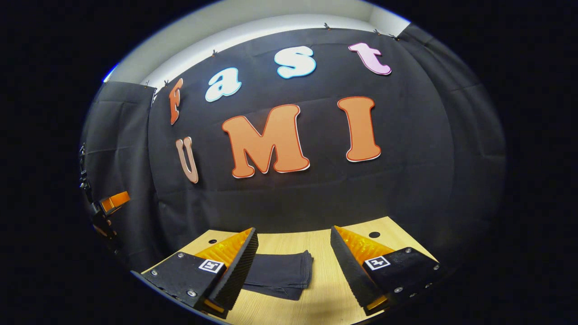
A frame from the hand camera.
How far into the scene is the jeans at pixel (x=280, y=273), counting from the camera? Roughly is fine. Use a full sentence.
The scene depth at the jeans at pixel (x=280, y=273) is 362 mm.

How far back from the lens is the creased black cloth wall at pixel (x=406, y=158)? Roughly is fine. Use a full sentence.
The distance between the camera and the creased black cloth wall at pixel (x=406, y=158) comes out to 526 mm.

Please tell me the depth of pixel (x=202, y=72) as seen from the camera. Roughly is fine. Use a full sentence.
The scene depth at pixel (x=202, y=72) is 517 mm.

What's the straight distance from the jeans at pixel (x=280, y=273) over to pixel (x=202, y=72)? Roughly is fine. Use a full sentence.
Measured point to point, the jeans at pixel (x=280, y=273) and pixel (x=202, y=72) are 1105 mm apart.

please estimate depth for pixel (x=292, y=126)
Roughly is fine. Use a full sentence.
Measured from the camera, pixel (x=292, y=126) is 548 mm away.

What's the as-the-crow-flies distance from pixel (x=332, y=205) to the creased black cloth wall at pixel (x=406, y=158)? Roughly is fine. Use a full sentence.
The segment joining pixel (x=332, y=205) and the creased black cloth wall at pixel (x=406, y=158) has a length of 453 mm.

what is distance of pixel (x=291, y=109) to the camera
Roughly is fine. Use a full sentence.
The range from the camera to pixel (x=291, y=109) is 532 mm.

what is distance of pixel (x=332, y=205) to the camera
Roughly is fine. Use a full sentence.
Measured from the camera, pixel (x=332, y=205) is 624 mm away.

